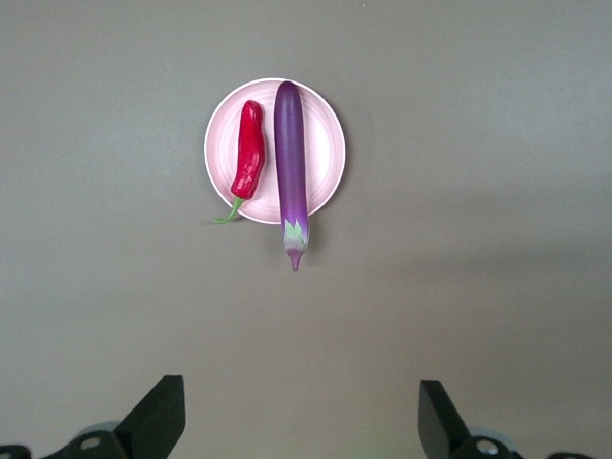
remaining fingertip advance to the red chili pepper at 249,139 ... 39 centimeters
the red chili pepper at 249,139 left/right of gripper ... left
